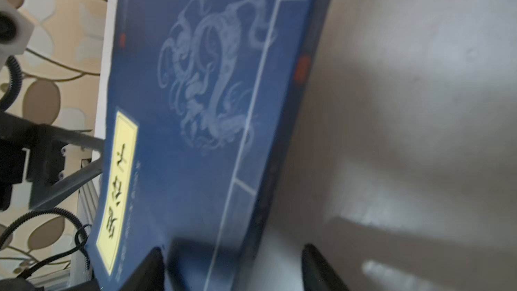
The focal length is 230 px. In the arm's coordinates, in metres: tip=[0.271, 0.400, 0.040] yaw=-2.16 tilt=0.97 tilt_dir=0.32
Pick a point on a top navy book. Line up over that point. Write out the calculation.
Top navy book: at (206, 76)
Spot straight below the gripper: (229, 260)
Offset right in the image ≈ 0.003 m
Offset up in the image ≈ 0.068 m
Image right, in the arm's axes = (cos(yaw), sin(yaw)) = (cos(-2.16), sin(-2.16)) = (-0.556, -0.831)
Image up, in the arm's axes = (-sin(yaw), cos(yaw)) = (0.831, -0.556)
Move = offset right · image right + offset up · image up = 0.003 · (-0.556, -0.831) + 0.068 · (0.831, -0.556) = (0.055, -0.040) m
Goal = tip + move = (0.271, 0.400) + (0.055, -0.040) = (0.326, 0.360) m
Distance to move = √(0.055² + (-0.040)²) = 0.068 m
Lined up before the move (within 0.02 m)? 0.068 ≥ 0.02, so no
